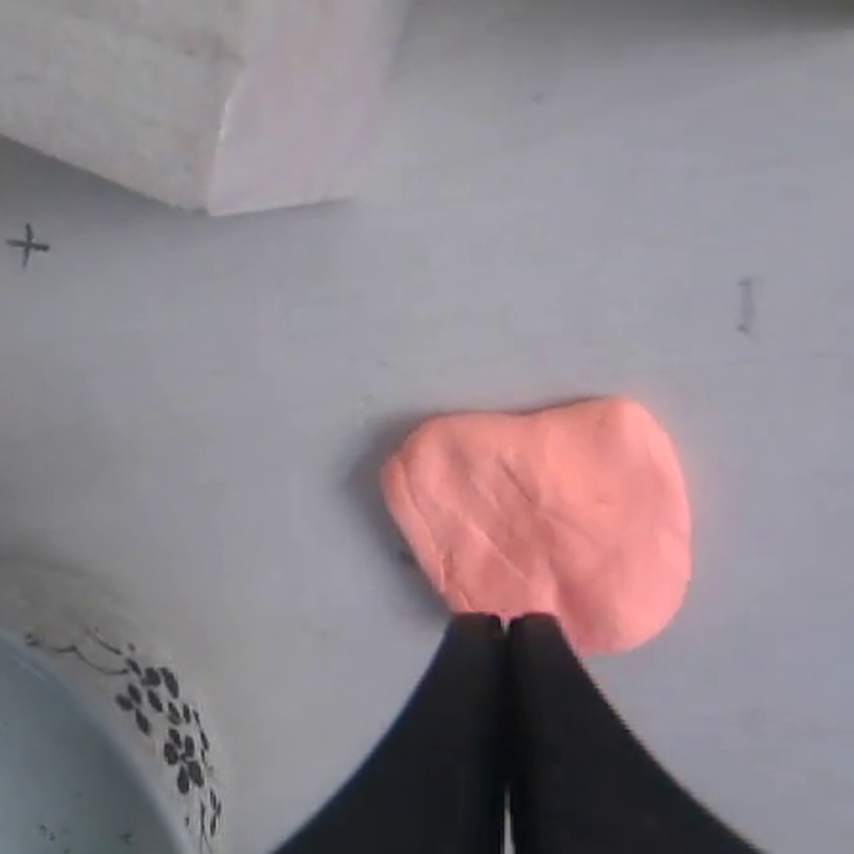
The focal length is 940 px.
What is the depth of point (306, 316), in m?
0.204
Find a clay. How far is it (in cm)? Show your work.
Location: (543, 512)
Edge pixels: (408, 546), (691, 516)
Span in the image = sqrt((691 - 408)**2 + (546 - 516)**2) = 285 px
Actual span ~ 6.0 cm
Distance from the camera = focal length * actual span / span in the image = 940 * 6.0 / 285 = 19.8 cm
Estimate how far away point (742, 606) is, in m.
0.196
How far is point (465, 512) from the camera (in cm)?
19.5
